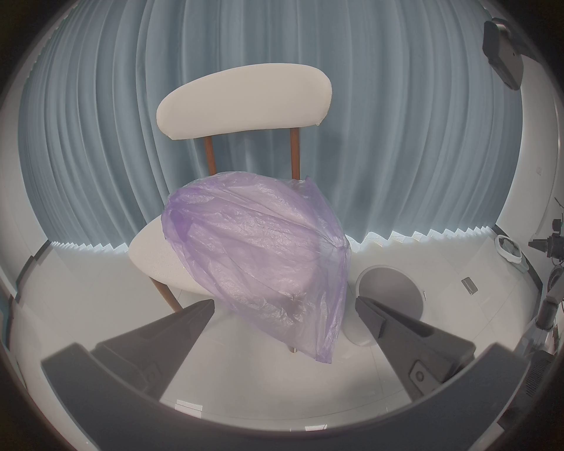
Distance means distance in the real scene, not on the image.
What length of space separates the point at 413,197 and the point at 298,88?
895 mm

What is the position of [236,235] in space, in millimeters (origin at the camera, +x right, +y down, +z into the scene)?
(-66, 14, 216)

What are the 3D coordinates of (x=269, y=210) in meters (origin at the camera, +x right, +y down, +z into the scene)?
(-0.021, -0.027, 0.262)

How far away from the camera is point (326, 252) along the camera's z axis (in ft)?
0.787

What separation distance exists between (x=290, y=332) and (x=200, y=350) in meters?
0.522

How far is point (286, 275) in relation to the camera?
193mm

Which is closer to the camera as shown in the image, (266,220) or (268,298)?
(268,298)

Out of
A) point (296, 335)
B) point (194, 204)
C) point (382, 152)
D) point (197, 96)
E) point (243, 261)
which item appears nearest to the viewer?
point (296, 335)

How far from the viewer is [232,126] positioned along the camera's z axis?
383mm

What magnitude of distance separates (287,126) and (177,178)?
517mm

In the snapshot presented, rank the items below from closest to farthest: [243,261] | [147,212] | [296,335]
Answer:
[296,335], [243,261], [147,212]

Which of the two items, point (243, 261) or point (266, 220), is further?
point (266, 220)

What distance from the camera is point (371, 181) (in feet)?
2.109

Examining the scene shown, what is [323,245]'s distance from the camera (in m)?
0.248

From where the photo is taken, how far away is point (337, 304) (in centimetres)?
18.2

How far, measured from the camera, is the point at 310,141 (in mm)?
558

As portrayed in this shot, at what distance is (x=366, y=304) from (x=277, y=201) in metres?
0.222

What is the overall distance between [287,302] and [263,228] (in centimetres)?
11.4

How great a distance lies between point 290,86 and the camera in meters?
0.280

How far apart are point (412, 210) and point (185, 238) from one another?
1119 millimetres

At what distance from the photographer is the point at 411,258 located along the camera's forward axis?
74.0 cm

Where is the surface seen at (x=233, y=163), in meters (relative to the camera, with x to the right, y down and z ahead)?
(-0.204, -0.265, 0.596)

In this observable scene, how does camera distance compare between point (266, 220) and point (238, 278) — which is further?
point (266, 220)
